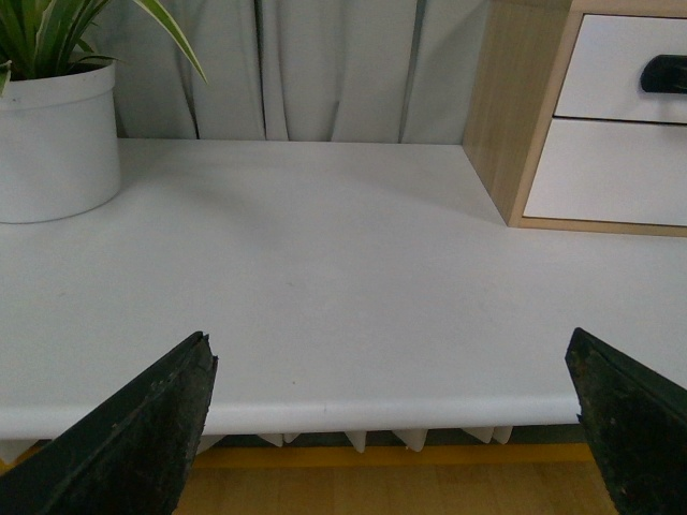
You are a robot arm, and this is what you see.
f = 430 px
Q1. What's the camera's distance to pixel <159, 483>?
A. 14.9 centimeters
B. 28.8 centimeters
C. 7.7 centimeters
A1. C

Q2. does pixel <488, 143> sit further than 120 centimeters away from the lens
A. Yes
B. No
A2. B

Q3. From the white plant pot seen at <55, 140>, how far is pixel <400, 317>?
A. 35.0 centimeters
B. 21.2 centimeters
A3. A

Q4. Is pixel <581, 25> less than 20 centimeters from the camera?
A. Yes
B. No
A4. B

Q5. Need the farther of pixel <645, 326> and the white plant pot seen at <55, 140> from the camera.
A. pixel <645, 326>
B. the white plant pot seen at <55, 140>
A5. B

Q6. Tell me the distance between the camera and pixel <417, 245>.
A. 66.0 centimeters
B. 41.8 centimeters
A6. B

Q7. Does the gap between the lens and pixel <400, 317> exceed 52 centimeters?
A. Yes
B. No
A7. B

